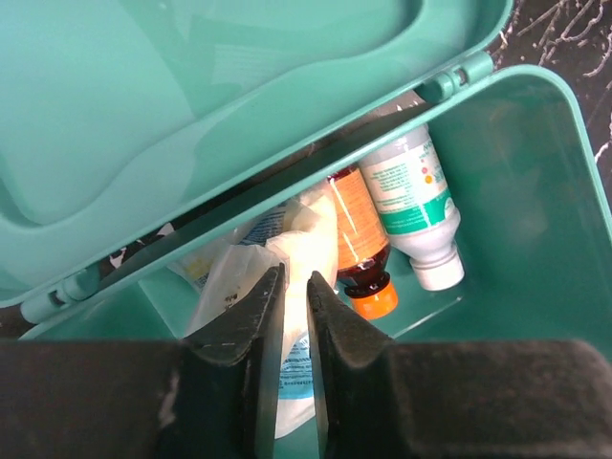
<question>The green label at (416, 205) - right of the hand or not? (yes/no)</question>
<answer>yes</answer>
<question>Could you work out how far sideways the hand must move to line up with the orange cap at (375, 303)?</question>
<answer>right by 0.047 m</answer>
<question>How far is the orange cap at (375, 303) in front of your fingers, counting only the direction they point?</question>
<answer>roughly 0.030 m</answer>
